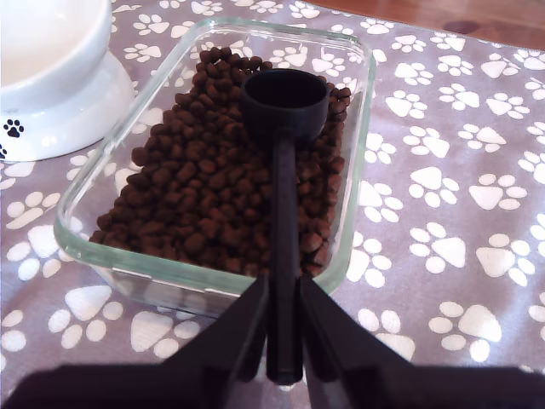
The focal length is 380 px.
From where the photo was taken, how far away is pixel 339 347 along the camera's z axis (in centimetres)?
8.5

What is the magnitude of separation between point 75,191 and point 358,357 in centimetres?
13.1

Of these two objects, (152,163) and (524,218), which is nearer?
(152,163)

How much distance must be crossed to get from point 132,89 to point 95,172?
0.518 ft

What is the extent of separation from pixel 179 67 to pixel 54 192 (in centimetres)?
10.8

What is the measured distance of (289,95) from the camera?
207 mm

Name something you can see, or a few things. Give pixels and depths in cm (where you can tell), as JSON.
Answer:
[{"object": "spoon", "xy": [285, 101]}, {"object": "cat food", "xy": [205, 195], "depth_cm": 18.5}]

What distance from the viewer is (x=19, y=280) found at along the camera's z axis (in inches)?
7.71

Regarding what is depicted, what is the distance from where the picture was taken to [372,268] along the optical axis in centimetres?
20.9

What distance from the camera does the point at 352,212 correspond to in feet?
0.525

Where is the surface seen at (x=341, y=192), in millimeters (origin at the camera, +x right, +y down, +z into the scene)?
(30, -6, 185)

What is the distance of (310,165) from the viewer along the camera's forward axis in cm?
19.6

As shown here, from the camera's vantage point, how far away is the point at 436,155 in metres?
0.266

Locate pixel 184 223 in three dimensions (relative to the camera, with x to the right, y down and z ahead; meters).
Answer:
(-0.043, 0.008, 0.174)

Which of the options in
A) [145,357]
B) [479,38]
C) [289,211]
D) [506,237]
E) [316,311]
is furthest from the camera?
[479,38]

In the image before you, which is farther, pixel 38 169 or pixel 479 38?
pixel 479 38

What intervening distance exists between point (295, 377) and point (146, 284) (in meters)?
0.085

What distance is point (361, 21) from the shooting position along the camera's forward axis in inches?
15.06
